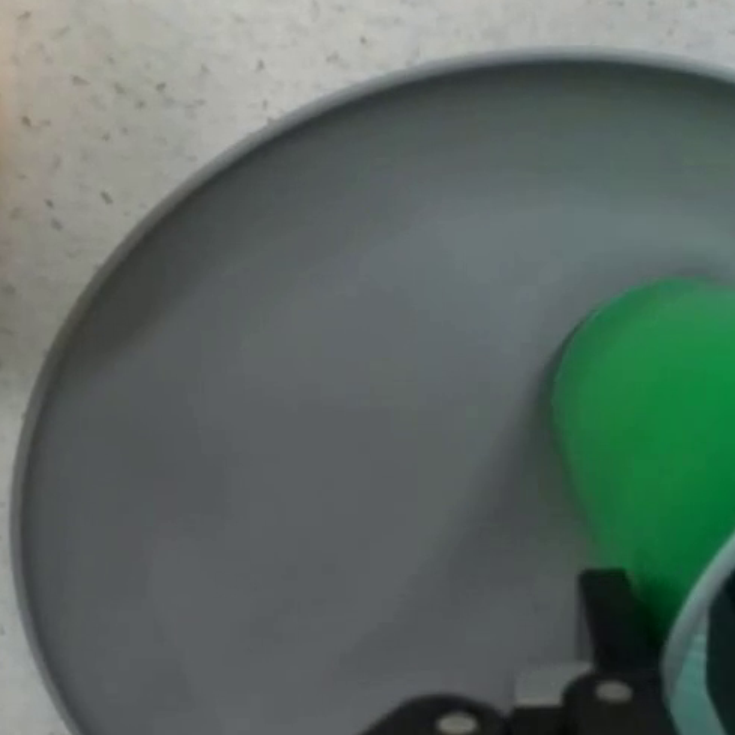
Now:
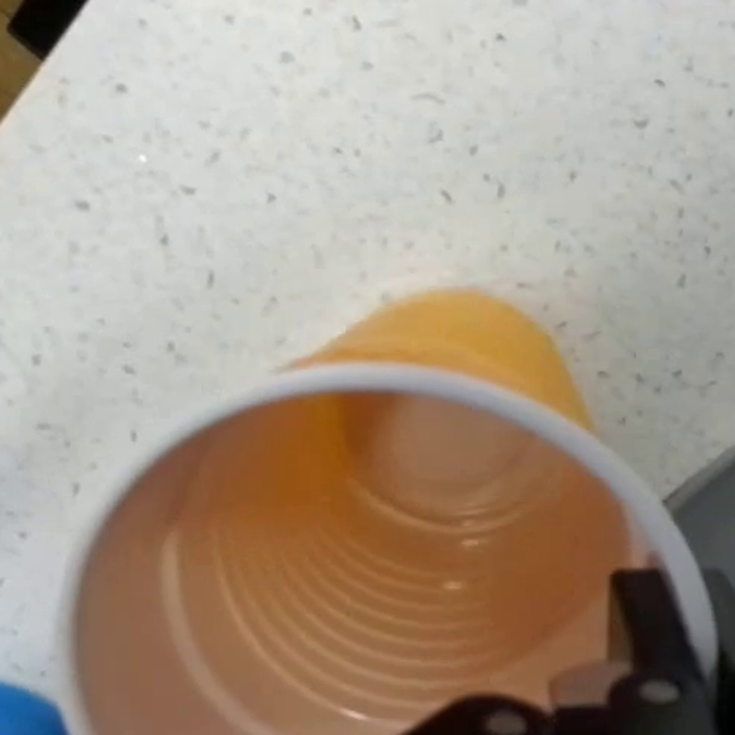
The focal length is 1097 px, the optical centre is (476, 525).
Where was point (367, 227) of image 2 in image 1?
out of view
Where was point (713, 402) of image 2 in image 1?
[202, 124]
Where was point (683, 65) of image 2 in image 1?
out of view
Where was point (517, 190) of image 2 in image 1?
out of view
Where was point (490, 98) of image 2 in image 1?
out of view
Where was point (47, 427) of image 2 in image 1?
out of view
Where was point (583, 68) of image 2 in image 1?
out of view
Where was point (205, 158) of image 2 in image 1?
out of view
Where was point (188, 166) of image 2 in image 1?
out of view
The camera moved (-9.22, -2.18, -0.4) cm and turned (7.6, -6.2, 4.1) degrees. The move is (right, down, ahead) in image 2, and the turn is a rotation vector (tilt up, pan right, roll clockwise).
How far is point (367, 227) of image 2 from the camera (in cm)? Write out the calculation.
Same point in image 1: out of view, so can't triangulate
Depth ~ 24.2 cm
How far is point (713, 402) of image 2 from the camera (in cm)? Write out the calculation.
Same point in image 1: (202, 124)
Lens distortion: small
Corrected for the turn = (202, 124) rotated by (-7.6, 6.2, -4.1) degrees = (312, 304)
Disparity in x = 312 - 713 = -401 px
Pixels from centre = 312 - 476 = -164 px
Depth = (focal length * move right - pixels from centre * move ahead) / disparity = (1097 * (-9.22) - (-164) * (-0.4)) / (-401) = (-10114.34 - 65.6) / (-401) = -10179.94 / (-401) = 25.4 cm
